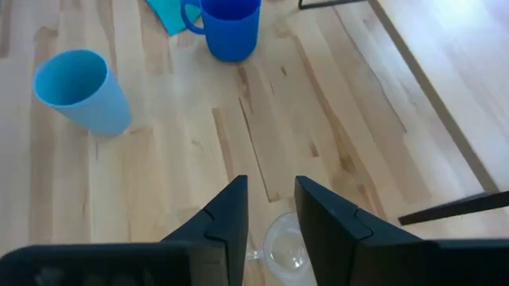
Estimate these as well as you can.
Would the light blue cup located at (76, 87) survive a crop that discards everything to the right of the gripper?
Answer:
Yes.
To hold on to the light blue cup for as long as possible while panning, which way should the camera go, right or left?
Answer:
Left.
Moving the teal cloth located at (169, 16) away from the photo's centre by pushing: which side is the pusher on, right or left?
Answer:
Right.
